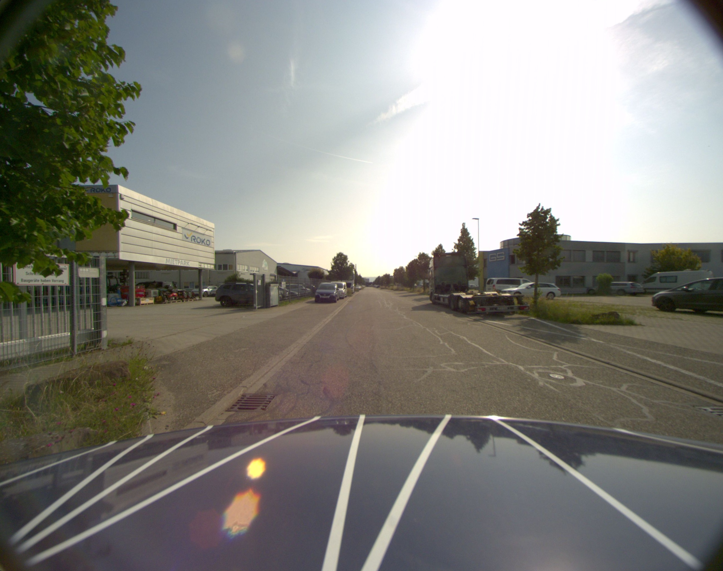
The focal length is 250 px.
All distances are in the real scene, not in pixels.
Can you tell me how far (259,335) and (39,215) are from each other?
278 inches

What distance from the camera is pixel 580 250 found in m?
33.0

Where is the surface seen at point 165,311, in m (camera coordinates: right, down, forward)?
(-12.05, 1.42, 15.50)

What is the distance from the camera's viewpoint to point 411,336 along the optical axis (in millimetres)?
8003

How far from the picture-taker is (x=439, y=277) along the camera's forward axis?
1855cm

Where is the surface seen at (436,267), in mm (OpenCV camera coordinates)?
(5388, -1550, 18633)

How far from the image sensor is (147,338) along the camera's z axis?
308 inches

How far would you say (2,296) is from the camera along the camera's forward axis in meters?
1.63

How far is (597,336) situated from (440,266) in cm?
1147

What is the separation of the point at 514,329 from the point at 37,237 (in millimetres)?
10784

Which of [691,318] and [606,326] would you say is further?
[691,318]

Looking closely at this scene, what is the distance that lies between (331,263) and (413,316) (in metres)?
21.5

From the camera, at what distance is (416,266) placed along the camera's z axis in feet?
123

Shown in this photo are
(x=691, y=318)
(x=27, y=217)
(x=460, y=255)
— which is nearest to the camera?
(x=27, y=217)

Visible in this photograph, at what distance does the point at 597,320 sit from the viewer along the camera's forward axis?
918 centimetres

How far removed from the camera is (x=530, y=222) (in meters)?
12.1

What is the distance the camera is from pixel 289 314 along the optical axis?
1381cm

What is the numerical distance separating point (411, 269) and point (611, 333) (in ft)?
119

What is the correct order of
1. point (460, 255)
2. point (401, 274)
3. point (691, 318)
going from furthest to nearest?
1. point (401, 274)
2. point (460, 255)
3. point (691, 318)

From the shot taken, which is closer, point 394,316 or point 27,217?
point 27,217

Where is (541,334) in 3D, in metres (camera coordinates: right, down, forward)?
(5.88, 1.50, 8.34)

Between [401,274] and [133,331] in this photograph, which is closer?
[133,331]

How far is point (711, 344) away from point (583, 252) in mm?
33876
